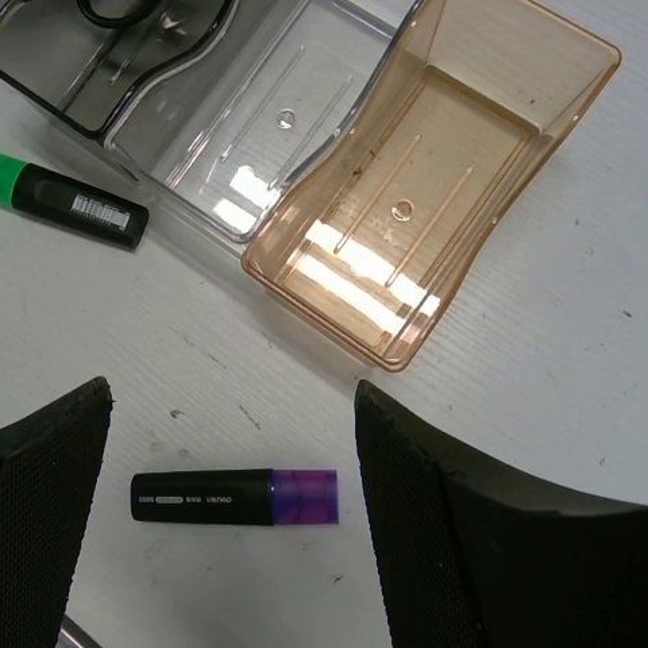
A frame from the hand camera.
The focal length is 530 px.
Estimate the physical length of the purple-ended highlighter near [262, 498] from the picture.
about 0.103 metres
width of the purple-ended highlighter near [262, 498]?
about 0.026 metres
